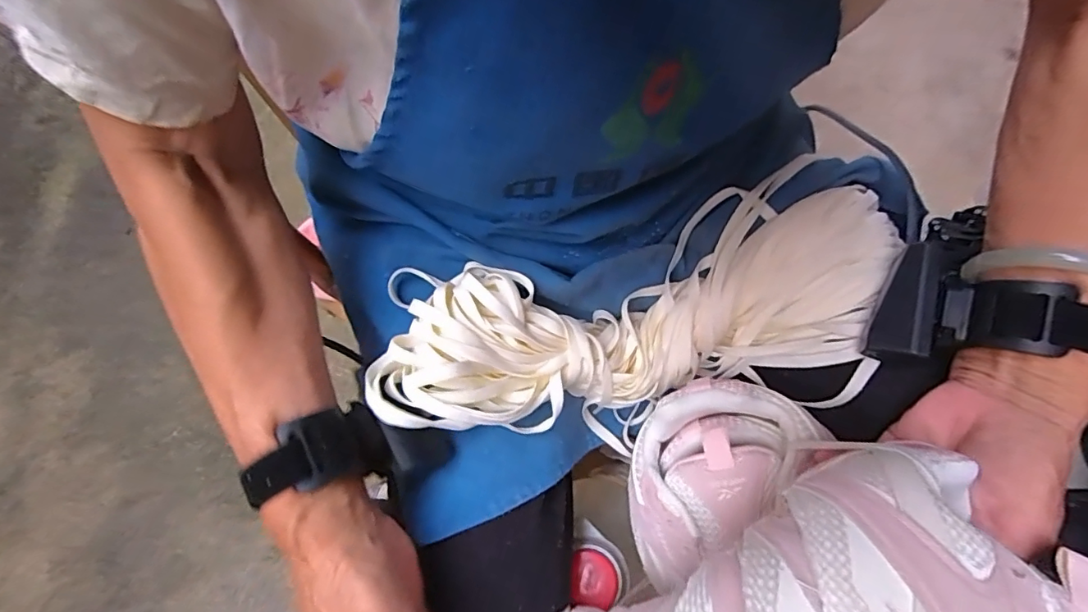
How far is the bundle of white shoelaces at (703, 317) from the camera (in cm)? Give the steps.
Edge pixels: (363, 385), (917, 229)
Real size ≈ 38.5 cm
Size in the image = √((917 − 363)² + (385 − 229)²) = 576 px
Focal length ≈ 520 px
Depth = focal length × real size / size in the image = 520 × 38.5 / 576 = 34.8 cm
